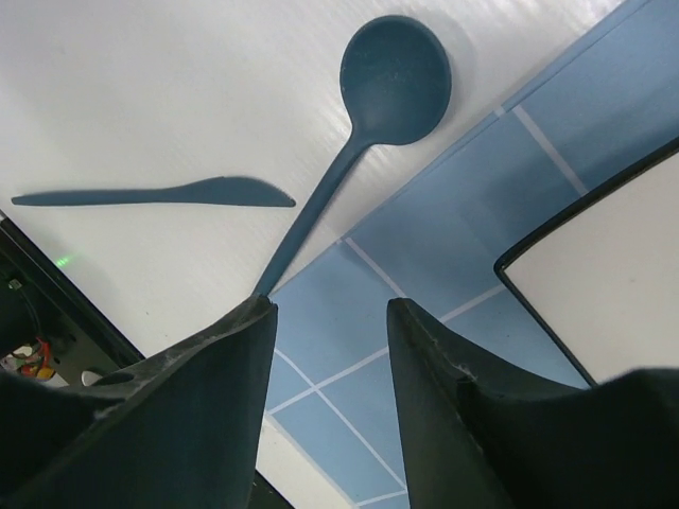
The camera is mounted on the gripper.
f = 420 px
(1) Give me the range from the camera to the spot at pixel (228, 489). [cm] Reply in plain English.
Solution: From where the picture was taken, the spot at pixel (228, 489) is about 8.9 cm away.
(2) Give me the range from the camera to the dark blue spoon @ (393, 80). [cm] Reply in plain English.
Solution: From where the picture was taken, the dark blue spoon @ (393, 80) is about 14.8 cm away.
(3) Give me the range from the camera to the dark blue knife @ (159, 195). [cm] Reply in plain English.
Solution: From where the picture was taken, the dark blue knife @ (159, 195) is about 21.4 cm away.
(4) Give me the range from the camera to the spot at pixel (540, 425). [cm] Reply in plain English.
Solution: From where the picture was taken, the spot at pixel (540, 425) is about 4.6 cm away.
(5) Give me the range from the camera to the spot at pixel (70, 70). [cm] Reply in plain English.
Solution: From where the picture was taken, the spot at pixel (70, 70) is about 20.2 cm away.
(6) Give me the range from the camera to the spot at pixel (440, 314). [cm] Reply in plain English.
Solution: From where the picture was taken, the spot at pixel (440, 314) is about 18.2 cm away.
